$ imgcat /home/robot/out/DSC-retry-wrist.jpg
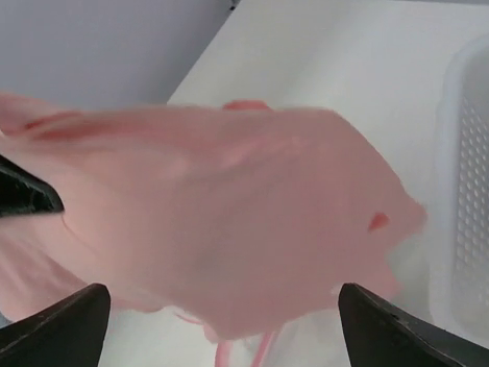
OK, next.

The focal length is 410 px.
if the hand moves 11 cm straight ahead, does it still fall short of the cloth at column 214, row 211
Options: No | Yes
No
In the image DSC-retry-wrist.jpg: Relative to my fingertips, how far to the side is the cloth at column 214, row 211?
0.5 cm to the left
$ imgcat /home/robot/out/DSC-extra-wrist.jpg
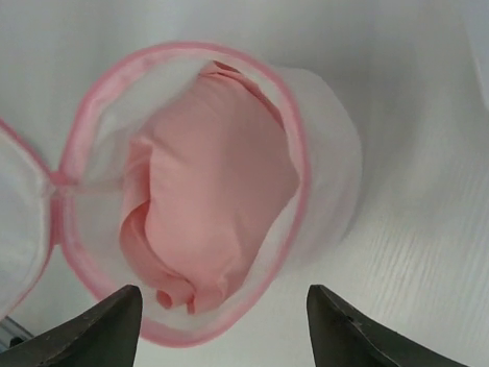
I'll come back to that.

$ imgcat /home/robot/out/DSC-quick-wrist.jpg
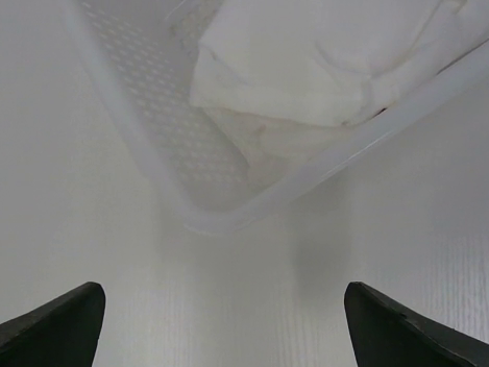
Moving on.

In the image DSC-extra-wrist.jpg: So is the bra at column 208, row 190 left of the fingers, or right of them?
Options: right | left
left
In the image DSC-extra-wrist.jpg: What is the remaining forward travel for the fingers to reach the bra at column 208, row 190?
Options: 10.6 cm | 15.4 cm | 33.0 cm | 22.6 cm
10.6 cm
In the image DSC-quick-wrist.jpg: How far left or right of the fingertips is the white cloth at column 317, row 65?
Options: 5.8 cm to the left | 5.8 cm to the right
5.8 cm to the right
